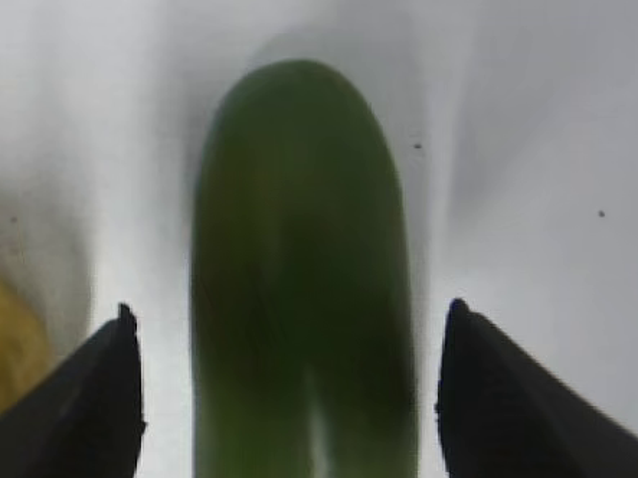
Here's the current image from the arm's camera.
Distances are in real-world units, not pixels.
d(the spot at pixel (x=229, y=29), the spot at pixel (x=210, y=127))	0.02 m
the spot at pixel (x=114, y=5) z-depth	0.14 m
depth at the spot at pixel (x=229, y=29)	0.14 m
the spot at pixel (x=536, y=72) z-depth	0.14 m
